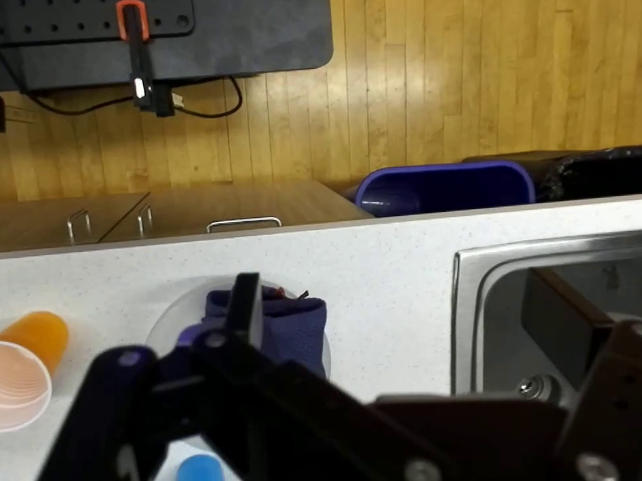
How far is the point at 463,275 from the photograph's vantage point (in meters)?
0.63

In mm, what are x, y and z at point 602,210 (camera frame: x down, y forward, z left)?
(-38, 646, -360)

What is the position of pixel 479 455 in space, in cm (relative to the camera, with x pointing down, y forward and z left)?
(3.6, 8.4, -2.6)

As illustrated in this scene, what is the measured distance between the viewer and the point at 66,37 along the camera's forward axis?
486mm

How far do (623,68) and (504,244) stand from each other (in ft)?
4.10

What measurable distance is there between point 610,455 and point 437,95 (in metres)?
1.47

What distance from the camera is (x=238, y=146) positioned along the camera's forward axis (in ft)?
4.42

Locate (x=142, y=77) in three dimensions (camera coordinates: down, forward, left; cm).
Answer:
(-16.9, 49.9, 18.5)

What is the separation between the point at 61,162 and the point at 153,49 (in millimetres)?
895

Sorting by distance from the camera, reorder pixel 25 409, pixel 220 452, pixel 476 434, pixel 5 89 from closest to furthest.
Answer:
pixel 476 434 → pixel 220 452 → pixel 25 409 → pixel 5 89

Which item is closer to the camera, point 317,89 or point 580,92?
point 317,89

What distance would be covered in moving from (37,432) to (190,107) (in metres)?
0.93

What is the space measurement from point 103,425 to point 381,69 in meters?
1.41

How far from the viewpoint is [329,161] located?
1.41 m

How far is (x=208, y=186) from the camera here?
4.434ft

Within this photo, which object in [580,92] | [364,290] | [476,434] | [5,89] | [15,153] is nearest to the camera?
[476,434]

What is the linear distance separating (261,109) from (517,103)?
30.21 inches

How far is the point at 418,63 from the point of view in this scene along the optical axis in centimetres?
140.6

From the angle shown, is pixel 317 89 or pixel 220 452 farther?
pixel 317 89

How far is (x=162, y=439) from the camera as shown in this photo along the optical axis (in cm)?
11.3

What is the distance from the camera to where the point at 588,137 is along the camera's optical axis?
1.56m

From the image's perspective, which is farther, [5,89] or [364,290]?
[364,290]

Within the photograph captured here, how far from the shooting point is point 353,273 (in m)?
0.61
